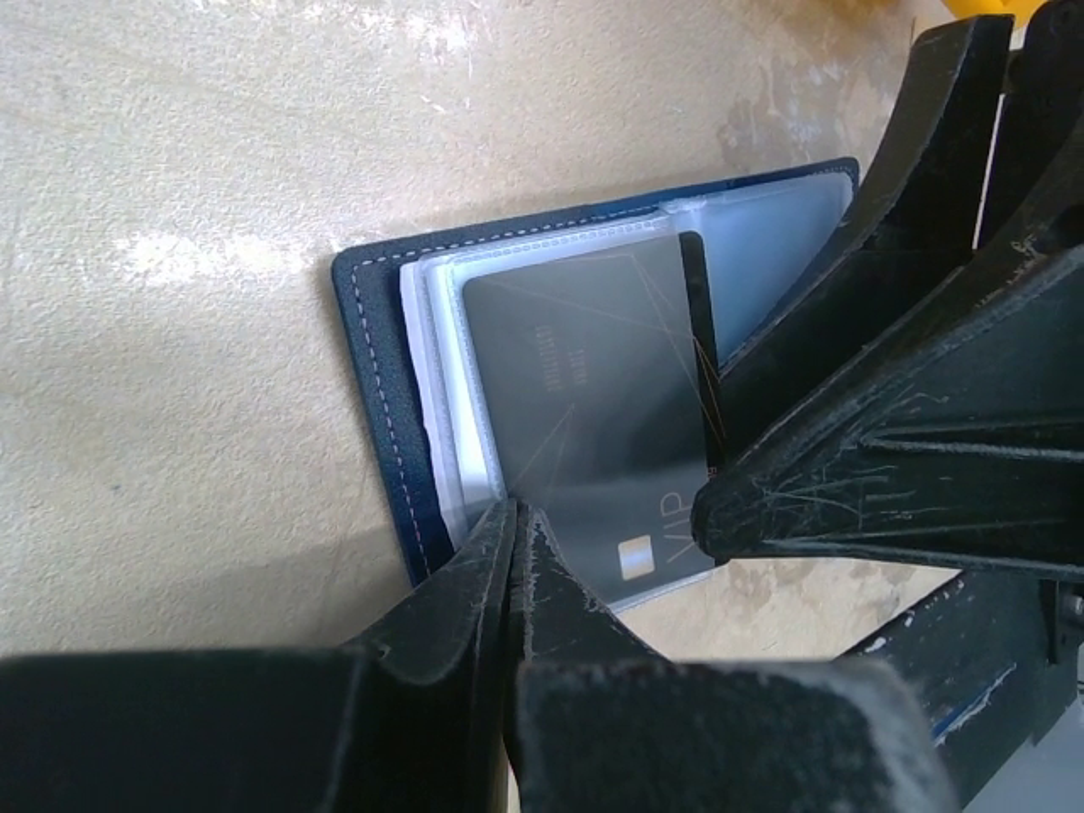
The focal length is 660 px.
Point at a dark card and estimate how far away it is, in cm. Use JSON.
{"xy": [593, 342], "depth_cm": 14.5}
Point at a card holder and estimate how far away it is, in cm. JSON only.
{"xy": [366, 270], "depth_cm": 12.7}
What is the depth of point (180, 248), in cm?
11.3
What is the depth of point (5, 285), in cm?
10.0
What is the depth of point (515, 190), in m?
0.151
